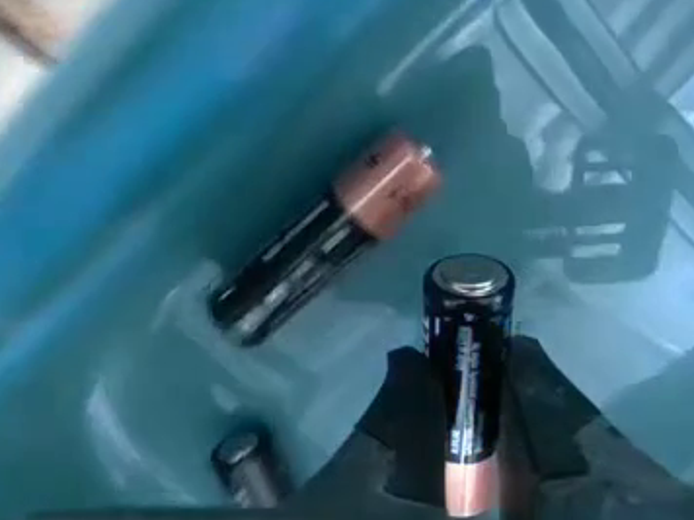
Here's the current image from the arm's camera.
[request] Give me the direct distance from the point at column 513, row 18 to the black-and-copper battery at pixel column 464, row 374. Measure in cm. Answer in JSON.
[reply] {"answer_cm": 6.1}
[request] The black-and-copper battery at pixel column 464, row 374 or the point at column 564, row 261: which one is nearer the camera? Answer in JSON.
[reply] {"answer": "black-and-copper battery at pixel column 464, row 374"}
[request] distance from camera to the point at column 540, row 263? Measure in cm. Answer in JSON.
[reply] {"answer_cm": 12.1}
[request] how far is it the point at column 49, row 59 to the point at column 186, row 314
Measure in cm. Answer in JSON.
[reply] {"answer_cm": 5.3}
[request] depth of the point at column 447, row 195
Measure in cm. Answer in JSON.
[reply] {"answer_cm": 11.6}
